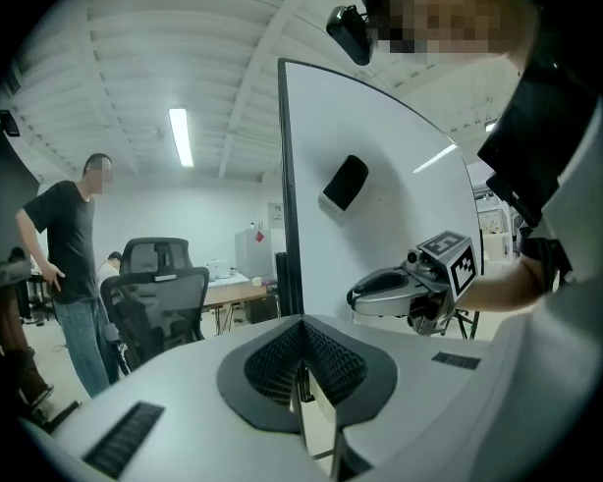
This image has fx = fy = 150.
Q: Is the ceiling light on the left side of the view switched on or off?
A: Switched on
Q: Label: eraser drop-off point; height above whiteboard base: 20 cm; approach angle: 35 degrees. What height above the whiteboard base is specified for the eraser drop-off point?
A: 20 cm
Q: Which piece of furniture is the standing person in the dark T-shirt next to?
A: A black office chair
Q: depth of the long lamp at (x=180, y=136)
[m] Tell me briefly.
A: In this image, the depth of the long lamp at (x=180, y=136) is roughly 1.246m.
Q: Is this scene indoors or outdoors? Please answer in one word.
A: Indoors
